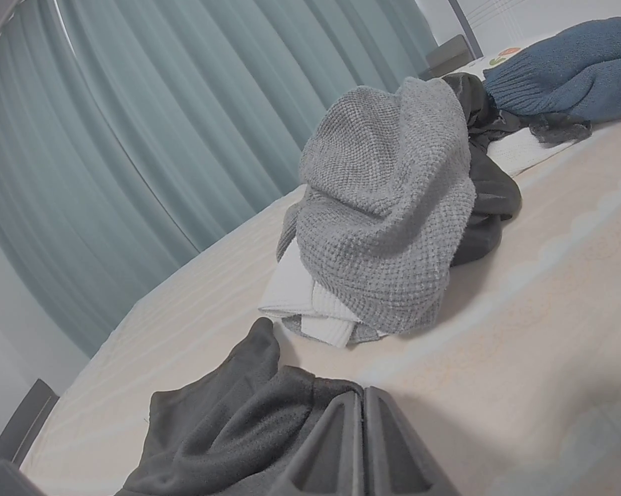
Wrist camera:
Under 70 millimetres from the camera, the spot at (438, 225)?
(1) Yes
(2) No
2
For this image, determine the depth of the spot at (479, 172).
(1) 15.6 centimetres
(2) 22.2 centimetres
1
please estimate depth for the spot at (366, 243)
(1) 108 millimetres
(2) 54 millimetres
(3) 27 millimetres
1
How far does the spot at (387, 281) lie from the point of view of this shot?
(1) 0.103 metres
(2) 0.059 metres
1
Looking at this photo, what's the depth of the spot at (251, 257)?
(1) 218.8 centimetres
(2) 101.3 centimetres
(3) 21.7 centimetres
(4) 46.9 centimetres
4
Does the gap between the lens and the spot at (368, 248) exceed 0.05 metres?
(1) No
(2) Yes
2
